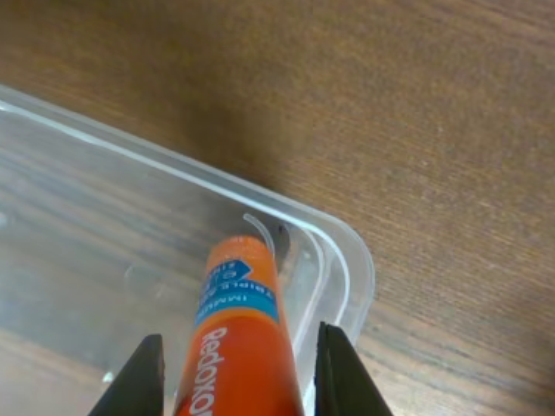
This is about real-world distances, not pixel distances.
point (x=294, y=155) to point (x=353, y=167) dist: 30 millimeters
Euclidean distance point (x=365, y=186) to point (x=422, y=263): 48 millimeters
depth reading for point (x=294, y=155): 243 millimeters
camera depth of point (x=133, y=229): 240 millimeters
